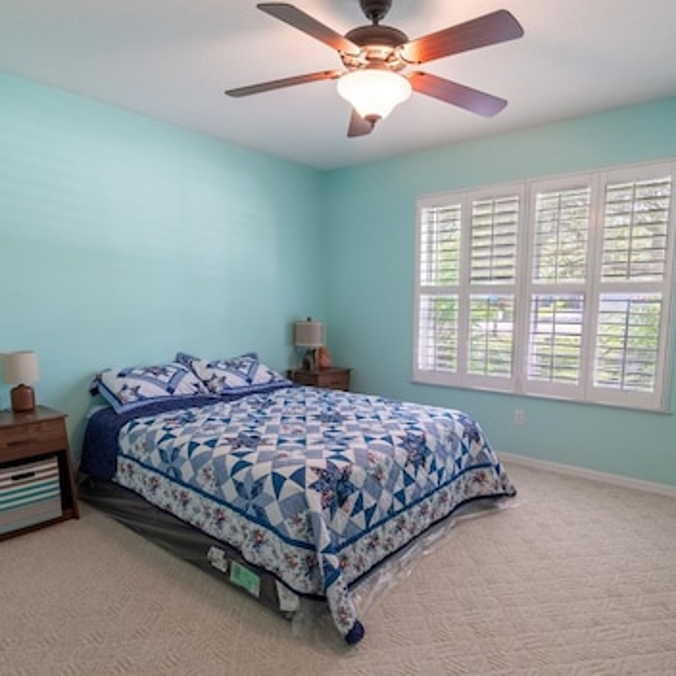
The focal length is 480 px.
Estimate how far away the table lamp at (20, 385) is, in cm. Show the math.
Opposite edges: (17, 351), (23, 413)
Physical size ≈ 35.2 cm
Size in pixels = sqrt((23 - 17)^2 + (413 - 351)^2) = 62 px
Distance = focal length * physical size / size in pixels = 480 * 35.2 / 62 = 272.5 cm
